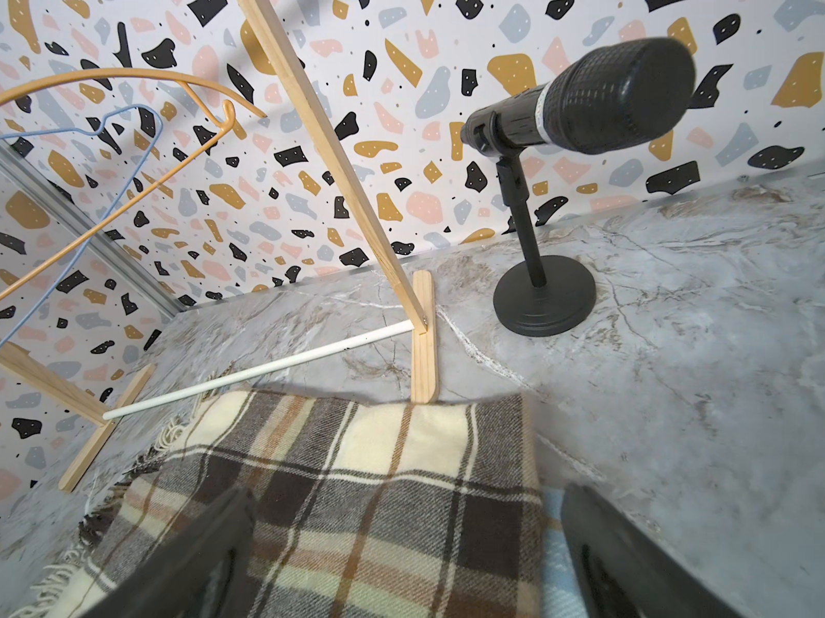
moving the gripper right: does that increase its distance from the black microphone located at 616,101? No
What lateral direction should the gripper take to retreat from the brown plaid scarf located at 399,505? right
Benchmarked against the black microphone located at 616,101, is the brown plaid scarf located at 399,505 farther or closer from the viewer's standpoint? farther
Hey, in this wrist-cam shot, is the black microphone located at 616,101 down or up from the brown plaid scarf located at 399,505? up
